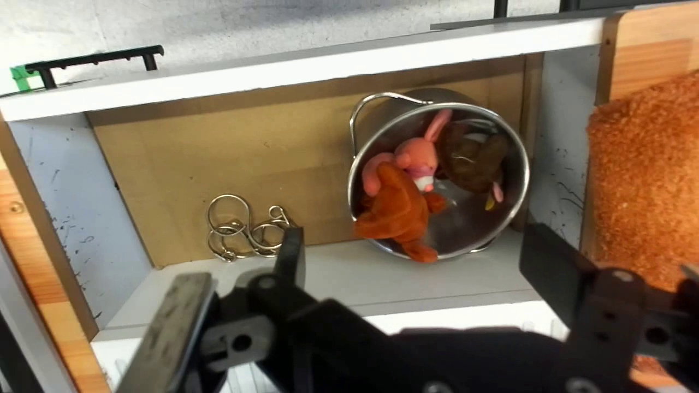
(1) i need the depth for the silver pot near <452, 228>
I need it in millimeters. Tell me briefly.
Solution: The depth of the silver pot near <452, 228> is 302 mm.
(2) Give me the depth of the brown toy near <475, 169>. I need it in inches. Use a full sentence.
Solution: Looking through the camera, the brown toy near <475, 169> is about 10.6 in away.
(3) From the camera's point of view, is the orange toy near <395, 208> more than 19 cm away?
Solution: Yes
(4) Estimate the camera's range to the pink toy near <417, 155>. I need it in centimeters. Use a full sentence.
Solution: The pink toy near <417, 155> is at a depth of 28.0 cm.
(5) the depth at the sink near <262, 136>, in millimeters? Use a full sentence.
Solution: The distance from the camera to the sink near <262, 136> is 301 mm.
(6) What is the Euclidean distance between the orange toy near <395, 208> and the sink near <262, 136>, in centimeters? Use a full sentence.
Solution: A string stretched from the orange toy near <395, 208> to the sink near <262, 136> would measure 11.6 cm.
